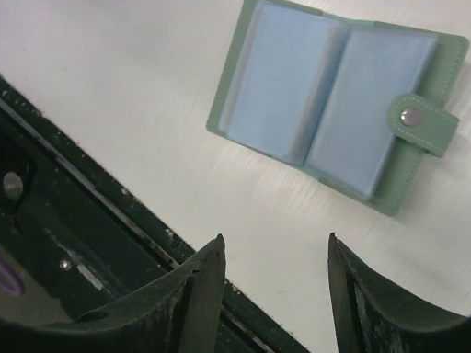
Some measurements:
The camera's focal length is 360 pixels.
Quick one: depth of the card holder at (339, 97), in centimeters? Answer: 22.6 centimeters
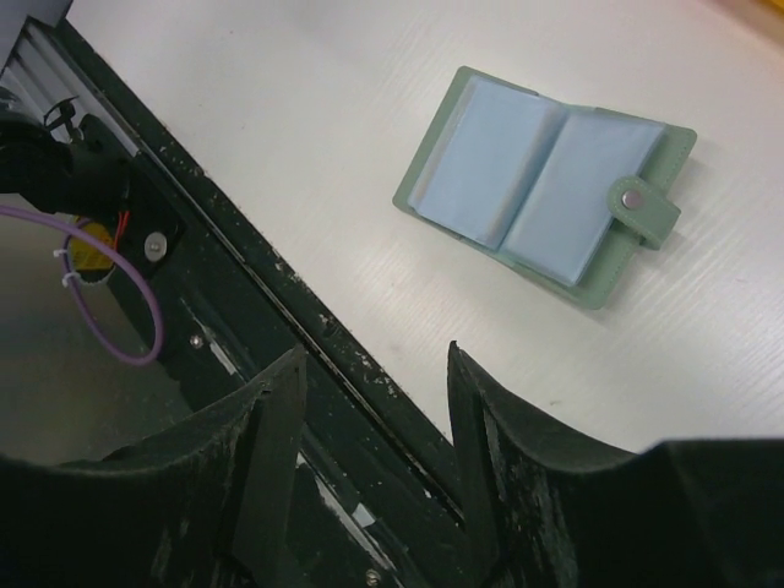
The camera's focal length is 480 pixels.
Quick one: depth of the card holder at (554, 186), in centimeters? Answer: 27.9 centimeters
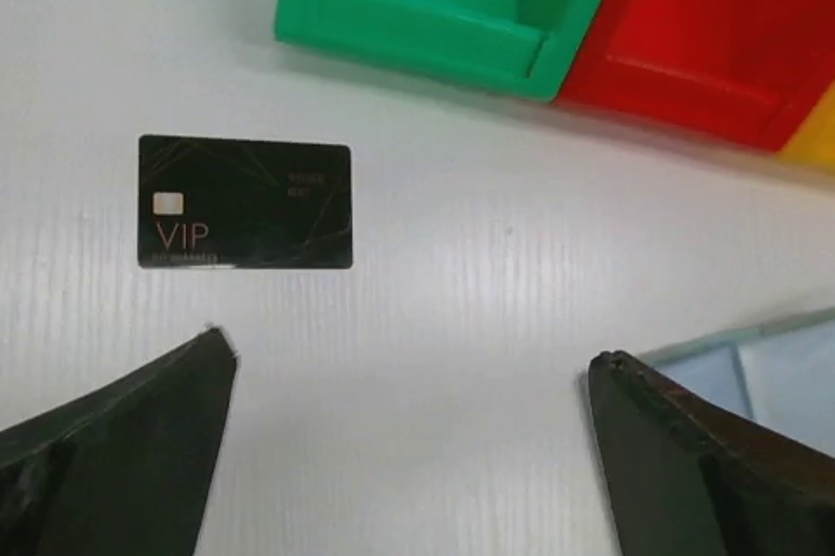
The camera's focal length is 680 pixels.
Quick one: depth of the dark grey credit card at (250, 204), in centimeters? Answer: 28.0 centimeters
